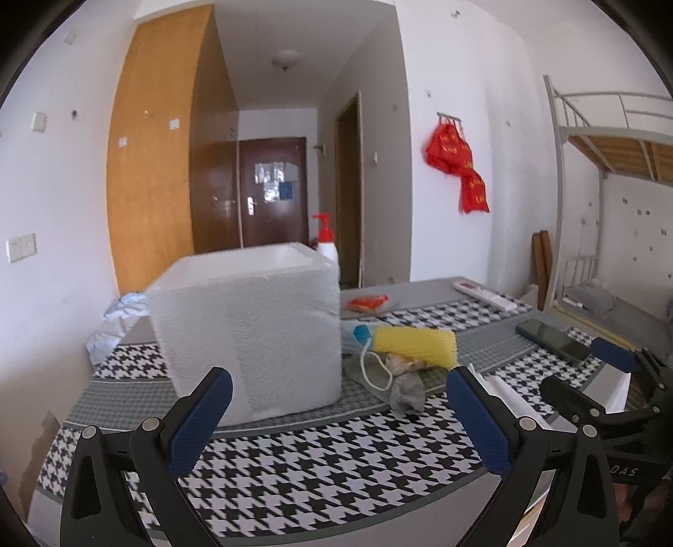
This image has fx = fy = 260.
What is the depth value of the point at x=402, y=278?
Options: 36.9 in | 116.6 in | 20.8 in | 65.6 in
65.6 in
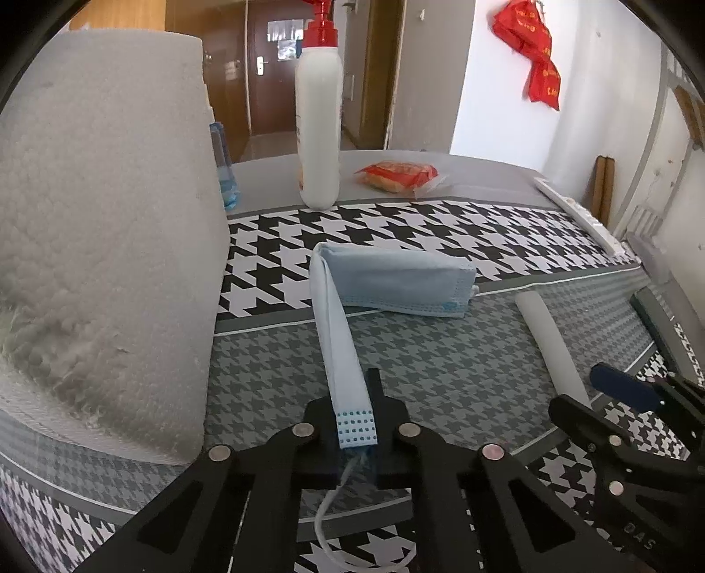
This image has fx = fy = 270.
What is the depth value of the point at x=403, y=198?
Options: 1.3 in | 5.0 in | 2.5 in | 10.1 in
10.1 in
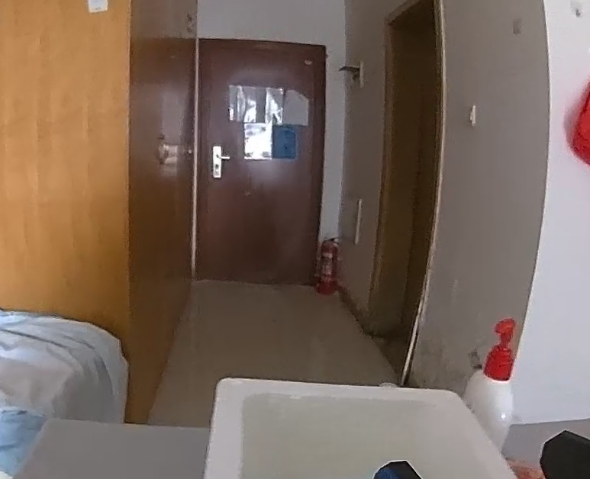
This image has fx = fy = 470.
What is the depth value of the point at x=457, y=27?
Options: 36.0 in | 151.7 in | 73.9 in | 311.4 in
73.9 in
